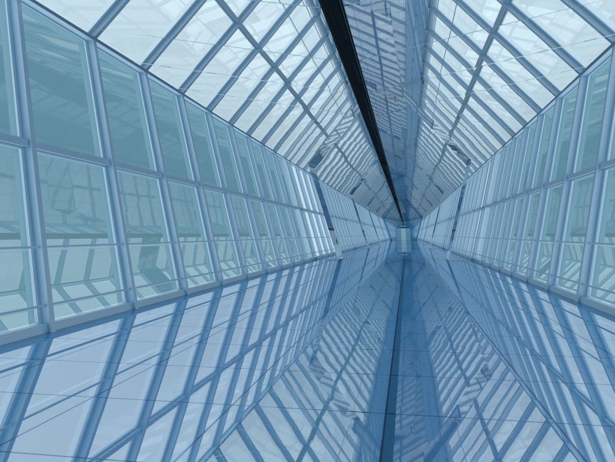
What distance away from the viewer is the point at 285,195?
22589 millimetres

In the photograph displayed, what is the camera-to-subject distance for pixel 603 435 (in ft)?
11.2

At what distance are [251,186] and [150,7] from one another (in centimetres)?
2633

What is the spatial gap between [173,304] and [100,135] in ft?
9.93

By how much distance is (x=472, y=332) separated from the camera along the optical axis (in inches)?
261

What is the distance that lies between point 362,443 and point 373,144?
41.9 ft

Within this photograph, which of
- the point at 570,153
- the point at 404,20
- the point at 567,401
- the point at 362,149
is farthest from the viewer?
the point at 362,149

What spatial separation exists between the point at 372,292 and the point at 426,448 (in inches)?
311

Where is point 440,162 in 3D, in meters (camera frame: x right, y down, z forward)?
(5.64, -2.81, 22.32)

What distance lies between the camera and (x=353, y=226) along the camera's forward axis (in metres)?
43.7

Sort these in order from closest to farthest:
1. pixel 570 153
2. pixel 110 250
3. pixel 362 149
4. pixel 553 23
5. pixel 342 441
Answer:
pixel 342 441 < pixel 553 23 < pixel 570 153 < pixel 362 149 < pixel 110 250

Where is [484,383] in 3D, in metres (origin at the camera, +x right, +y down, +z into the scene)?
(1.34, 1.09, 4.48)

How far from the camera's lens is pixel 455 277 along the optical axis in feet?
47.8

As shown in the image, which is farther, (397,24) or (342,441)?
(397,24)

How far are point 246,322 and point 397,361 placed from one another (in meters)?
2.66

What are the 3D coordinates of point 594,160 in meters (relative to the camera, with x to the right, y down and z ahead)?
(13.95, -3.30, 25.53)

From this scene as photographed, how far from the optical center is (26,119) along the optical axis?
685 centimetres

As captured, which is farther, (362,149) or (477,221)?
(477,221)

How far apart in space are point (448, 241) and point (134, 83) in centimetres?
2663

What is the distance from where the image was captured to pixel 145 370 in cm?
491

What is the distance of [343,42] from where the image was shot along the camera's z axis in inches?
275

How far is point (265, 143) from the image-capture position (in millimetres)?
20094

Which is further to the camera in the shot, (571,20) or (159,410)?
(571,20)
